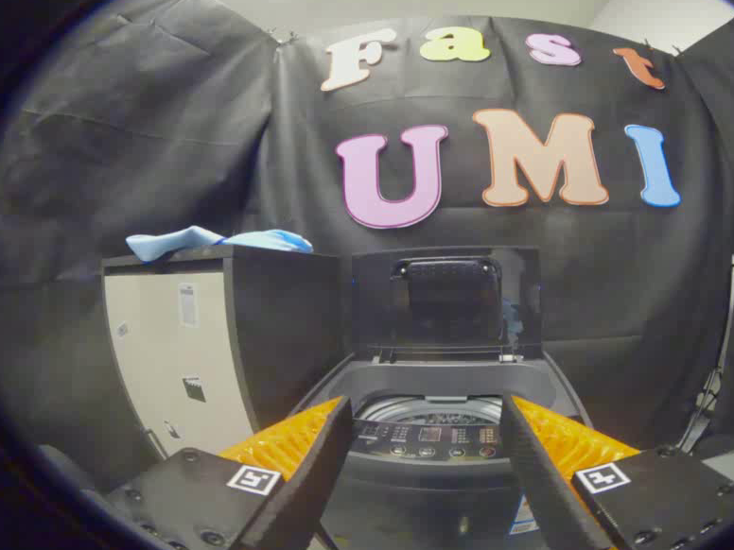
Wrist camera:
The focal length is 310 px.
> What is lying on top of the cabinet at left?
A light blue cloth
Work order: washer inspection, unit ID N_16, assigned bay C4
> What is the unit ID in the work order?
The unit ID is N_16.
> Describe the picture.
A two-fingered gripper with orange and black fingers faces an open top-loading washing machine beside a cabinet, with colorful letters on a black backdrop.
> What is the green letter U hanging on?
The U is purple, not green; it's on a black backdrop.
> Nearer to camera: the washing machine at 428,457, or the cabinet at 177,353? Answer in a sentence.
The nearer to the camera, of the washing machine at 428,457 and the cabinet at 177,353, is the washing machine.
